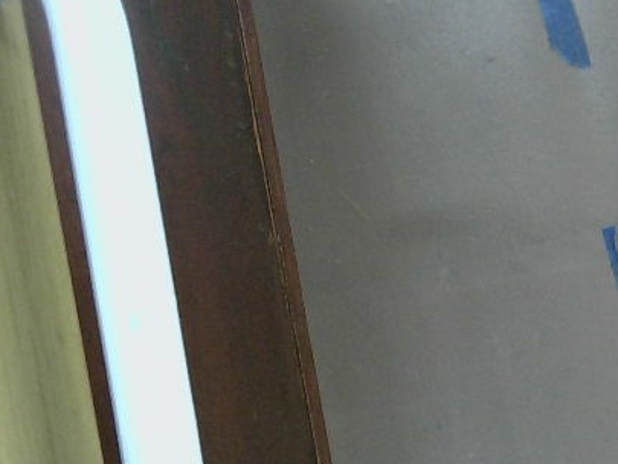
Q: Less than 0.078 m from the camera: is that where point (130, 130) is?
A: No
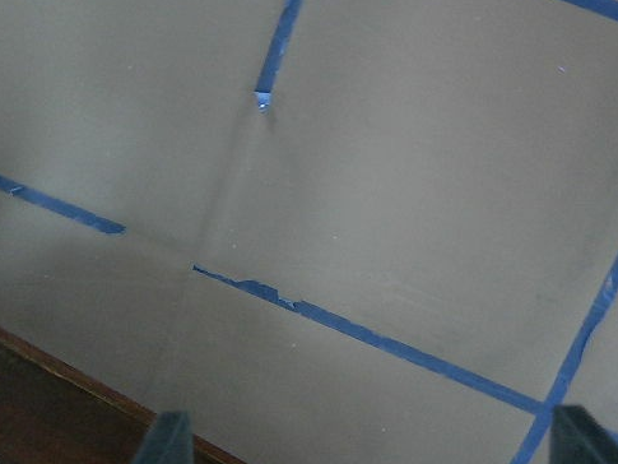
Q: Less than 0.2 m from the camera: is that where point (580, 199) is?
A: No
